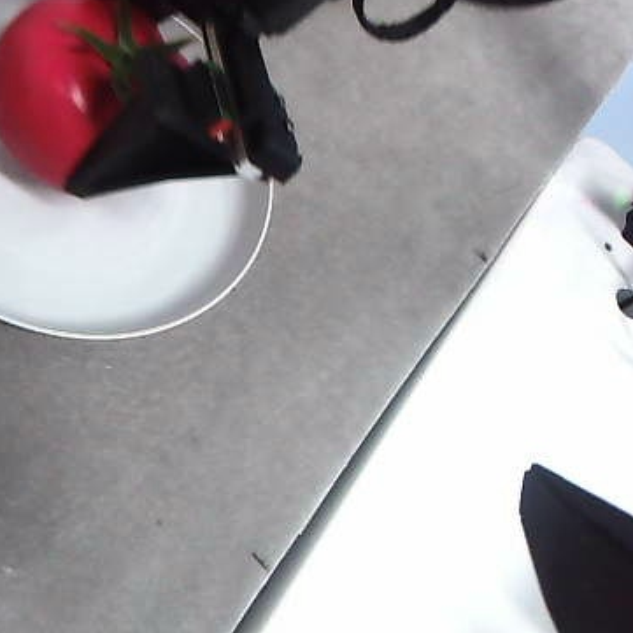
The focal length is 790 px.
(1) How far is the plate at (41, 274) laterally from where the fingertips are? Tell me briefly.
Solution: Estimate: 8.0 centimetres to the left.
(2) Looking down from my wrist, is the tomato at (44, 79) off to my left? Write 1 for yes and 0 for no.
Solution: 1
(3) camera view, up or down, to get the fingers pointed at the tomato at (44, 79)
Tell me briefly.
Solution: Direction: up.
